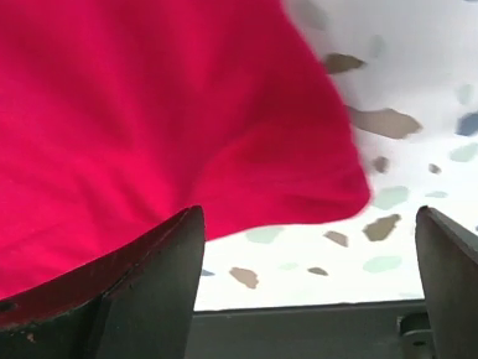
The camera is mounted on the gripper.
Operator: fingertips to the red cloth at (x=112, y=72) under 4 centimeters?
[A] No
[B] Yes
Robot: A
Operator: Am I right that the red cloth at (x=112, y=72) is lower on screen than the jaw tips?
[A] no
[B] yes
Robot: A
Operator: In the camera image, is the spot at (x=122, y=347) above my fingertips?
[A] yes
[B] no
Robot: B
